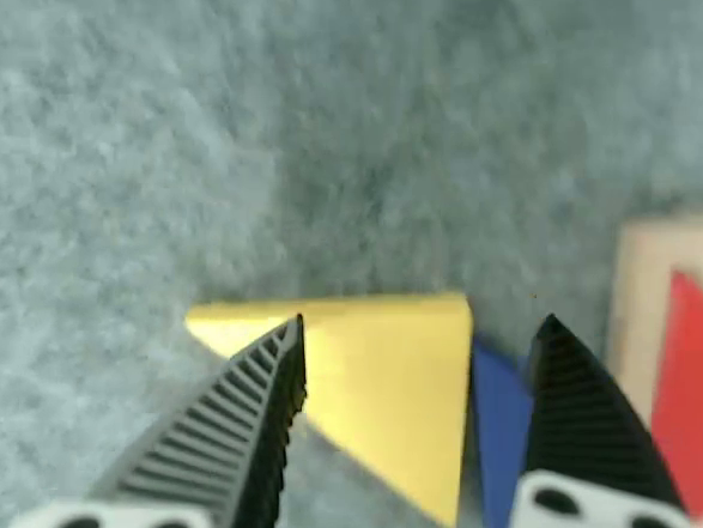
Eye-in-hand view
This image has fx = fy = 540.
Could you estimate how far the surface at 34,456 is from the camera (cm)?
15.2
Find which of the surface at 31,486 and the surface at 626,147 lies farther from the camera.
surface at 31,486
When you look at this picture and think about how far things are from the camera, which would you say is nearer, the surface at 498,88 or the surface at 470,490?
surface at 498,88
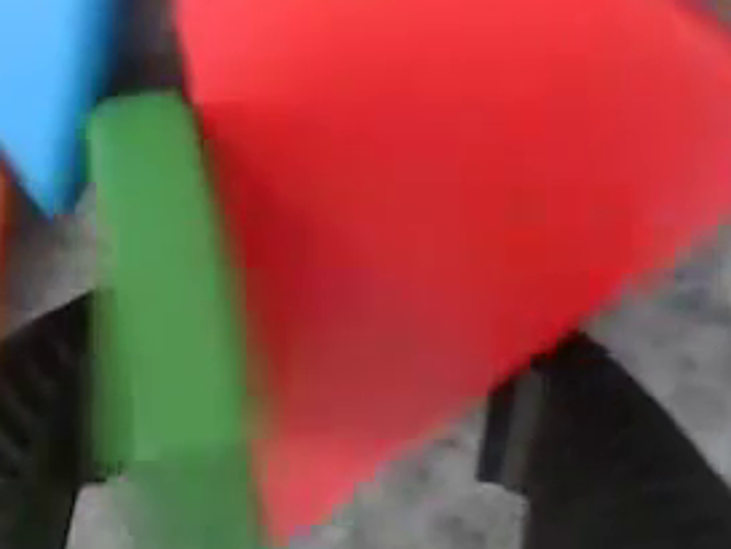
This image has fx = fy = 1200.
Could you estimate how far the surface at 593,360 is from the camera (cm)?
11.6
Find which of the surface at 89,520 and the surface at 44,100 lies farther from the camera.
surface at 89,520
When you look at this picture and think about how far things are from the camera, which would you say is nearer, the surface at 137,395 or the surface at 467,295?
surface at 137,395
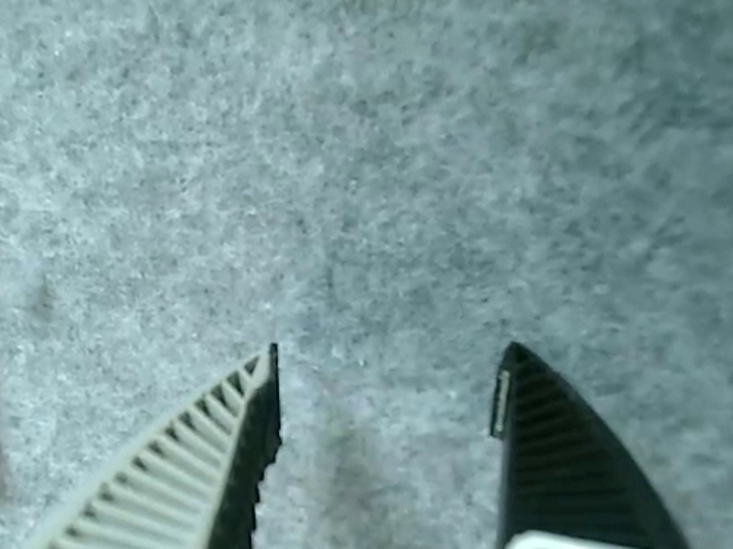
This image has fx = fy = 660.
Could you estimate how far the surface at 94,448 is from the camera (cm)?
20.4
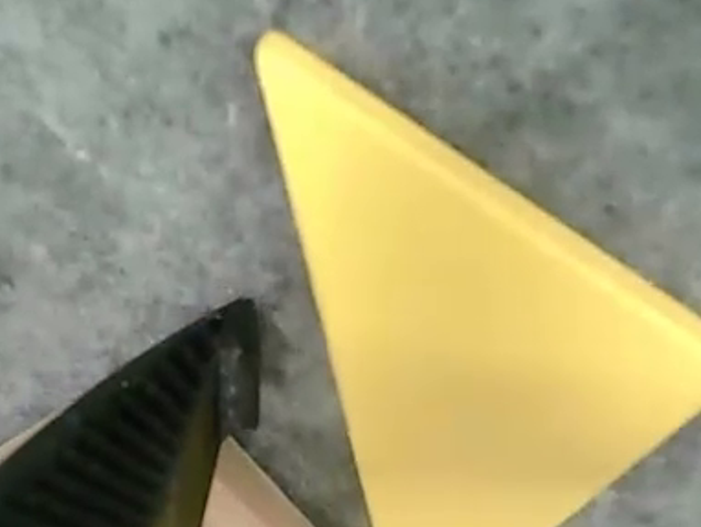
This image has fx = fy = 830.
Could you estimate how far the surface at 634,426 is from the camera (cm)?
11.0
